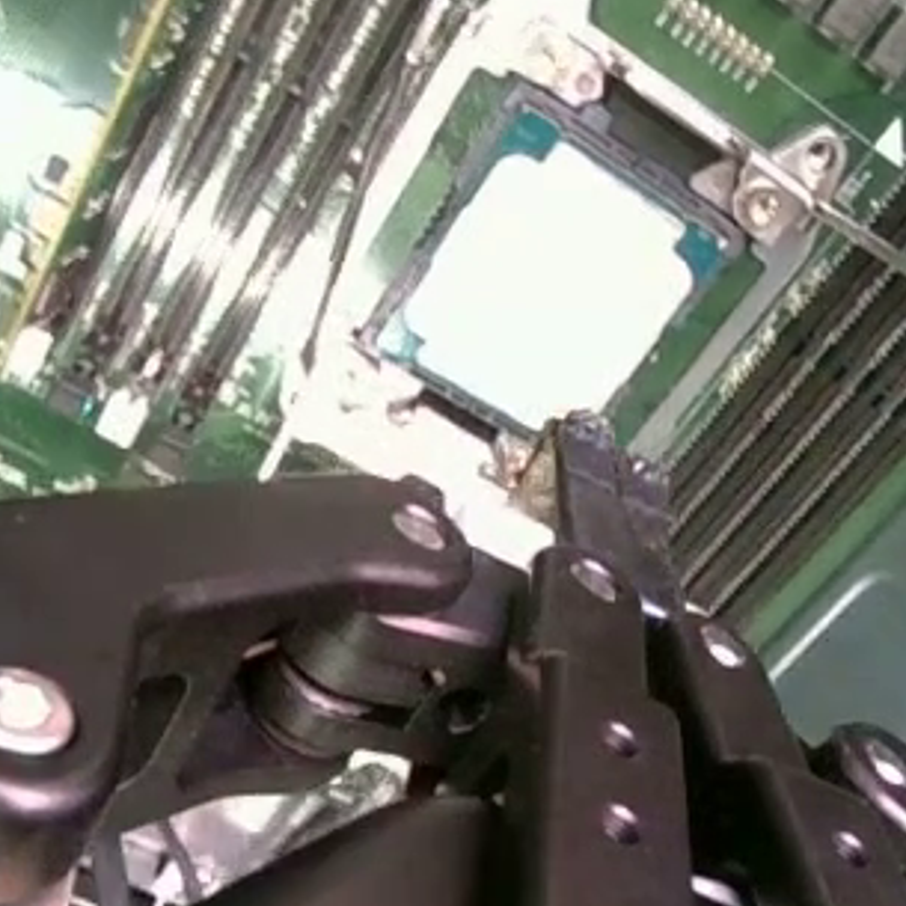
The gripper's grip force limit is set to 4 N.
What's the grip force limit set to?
The gripper's force limit is set to 4 N.

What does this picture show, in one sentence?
A close-up of a black gripper with its fingertips next to a processor socket on a green circuit board.

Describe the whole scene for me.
A black mechanical gripper reaches up from the bottom of the frame toward a green circuit board. A square chip with a bright, washed-out metal top sits in a socket near the center, with rows of long slots on both sides. The lighting is strong, so several metal parts are overexposed.

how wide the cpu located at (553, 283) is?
approximately 4.4 cm

